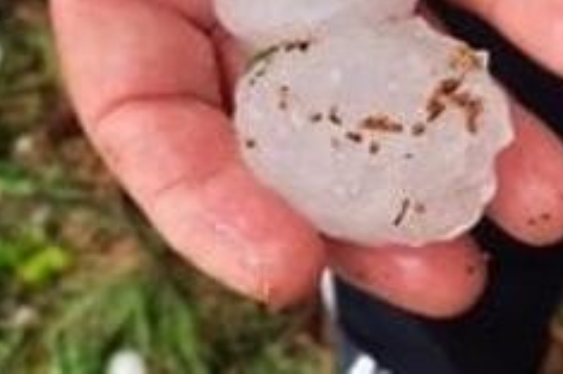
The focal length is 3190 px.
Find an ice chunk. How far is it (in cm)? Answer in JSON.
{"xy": [377, 130], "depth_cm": 54.9}
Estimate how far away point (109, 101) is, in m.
0.532
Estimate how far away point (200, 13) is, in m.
0.561
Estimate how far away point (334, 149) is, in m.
0.545
